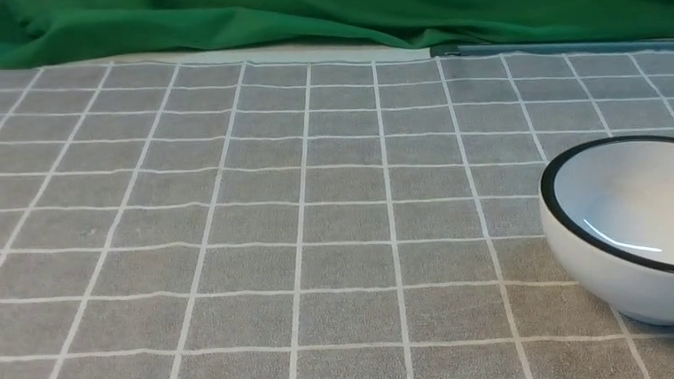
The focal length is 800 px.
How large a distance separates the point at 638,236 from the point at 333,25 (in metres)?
0.33

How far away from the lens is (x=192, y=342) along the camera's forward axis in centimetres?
34.0

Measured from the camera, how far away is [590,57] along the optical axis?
0.59m

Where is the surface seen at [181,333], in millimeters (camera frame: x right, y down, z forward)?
(-66, 62, 344)

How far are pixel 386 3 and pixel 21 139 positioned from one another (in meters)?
0.28

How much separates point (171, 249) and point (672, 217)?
0.786 ft

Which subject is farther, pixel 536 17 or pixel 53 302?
pixel 536 17

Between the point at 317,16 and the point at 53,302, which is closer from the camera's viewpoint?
the point at 53,302

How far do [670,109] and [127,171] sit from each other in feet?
1.13

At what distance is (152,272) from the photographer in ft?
1.25

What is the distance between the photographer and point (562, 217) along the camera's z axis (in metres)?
0.32

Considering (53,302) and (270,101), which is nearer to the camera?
(53,302)

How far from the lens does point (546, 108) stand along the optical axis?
523 mm

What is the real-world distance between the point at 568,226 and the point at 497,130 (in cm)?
19.4

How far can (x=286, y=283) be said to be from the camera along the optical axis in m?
0.37

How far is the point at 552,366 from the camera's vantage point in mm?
319

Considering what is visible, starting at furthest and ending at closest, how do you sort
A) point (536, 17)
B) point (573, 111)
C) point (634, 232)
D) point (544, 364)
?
point (536, 17) → point (573, 111) → point (634, 232) → point (544, 364)

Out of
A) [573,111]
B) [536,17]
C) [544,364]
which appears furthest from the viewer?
[536,17]

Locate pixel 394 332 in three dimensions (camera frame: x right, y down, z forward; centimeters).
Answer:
(2.4, 6.1, 34.0)

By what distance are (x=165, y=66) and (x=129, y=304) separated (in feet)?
0.88

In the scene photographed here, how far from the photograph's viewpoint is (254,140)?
0.49m

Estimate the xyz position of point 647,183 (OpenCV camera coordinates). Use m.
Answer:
(0.147, -0.003, 0.372)

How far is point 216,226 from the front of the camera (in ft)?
1.36
